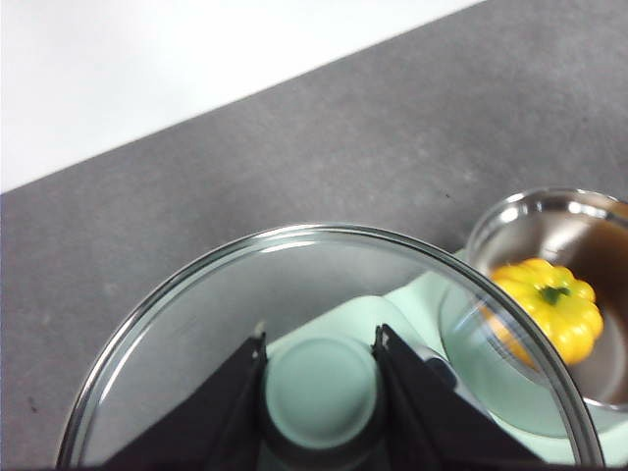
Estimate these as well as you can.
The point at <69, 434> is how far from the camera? 13.6 centimeters
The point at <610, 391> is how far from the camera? 33.9 centimeters
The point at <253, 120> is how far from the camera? 60.0 centimeters
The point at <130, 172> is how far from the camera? 55.4 centimeters
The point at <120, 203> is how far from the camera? 52.6 centimeters
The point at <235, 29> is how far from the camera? 54.5 centimeters
